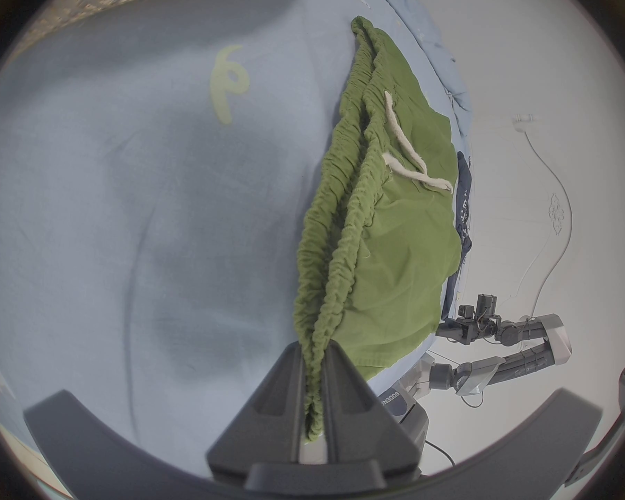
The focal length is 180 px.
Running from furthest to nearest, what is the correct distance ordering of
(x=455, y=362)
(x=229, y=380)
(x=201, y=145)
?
(x=455, y=362) > (x=229, y=380) > (x=201, y=145)

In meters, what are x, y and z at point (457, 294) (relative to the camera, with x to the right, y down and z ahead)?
(0.781, 0.235, 0.785)

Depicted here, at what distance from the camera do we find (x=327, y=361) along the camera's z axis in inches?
2.85

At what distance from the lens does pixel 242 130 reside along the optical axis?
0.266ft

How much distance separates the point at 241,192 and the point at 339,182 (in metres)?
0.06

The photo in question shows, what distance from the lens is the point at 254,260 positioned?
9.6 centimetres

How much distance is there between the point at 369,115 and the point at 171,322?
180 millimetres

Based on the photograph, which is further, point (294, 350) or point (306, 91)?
point (306, 91)

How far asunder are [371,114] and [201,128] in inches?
4.46

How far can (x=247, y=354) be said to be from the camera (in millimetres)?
99

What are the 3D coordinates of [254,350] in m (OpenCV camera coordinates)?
(-0.037, 0.064, 0.102)

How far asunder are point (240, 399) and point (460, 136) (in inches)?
46.63

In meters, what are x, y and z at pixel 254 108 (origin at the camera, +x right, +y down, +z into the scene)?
(-0.033, -0.080, 0.082)

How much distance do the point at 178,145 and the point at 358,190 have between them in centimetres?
9.6

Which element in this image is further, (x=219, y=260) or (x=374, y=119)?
(x=374, y=119)

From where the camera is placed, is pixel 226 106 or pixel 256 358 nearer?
pixel 226 106

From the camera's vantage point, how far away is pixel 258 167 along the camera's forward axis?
0.296 ft

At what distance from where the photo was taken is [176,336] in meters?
0.07

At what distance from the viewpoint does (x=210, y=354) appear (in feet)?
0.27

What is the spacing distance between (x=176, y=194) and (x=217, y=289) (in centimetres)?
5.0

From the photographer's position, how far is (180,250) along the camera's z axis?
7.1 cm

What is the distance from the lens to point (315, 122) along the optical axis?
11.0 cm

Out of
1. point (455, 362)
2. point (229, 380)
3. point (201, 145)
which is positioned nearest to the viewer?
point (201, 145)
